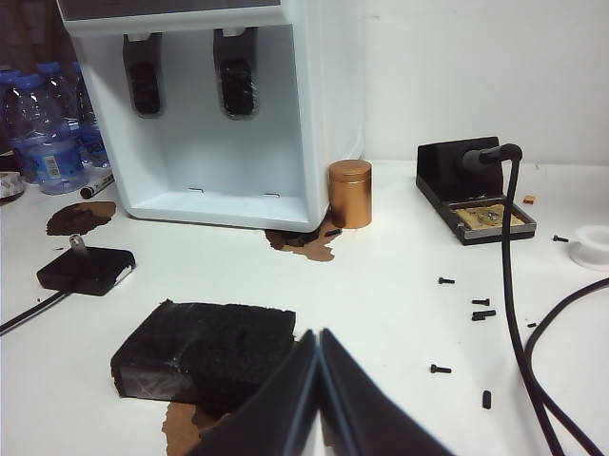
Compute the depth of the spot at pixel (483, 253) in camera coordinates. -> Somewhere near 40.4cm.
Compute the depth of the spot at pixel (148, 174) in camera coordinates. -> Maybe 51.7cm.
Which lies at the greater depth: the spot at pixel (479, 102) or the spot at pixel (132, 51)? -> The spot at pixel (479, 102) is the farther one.
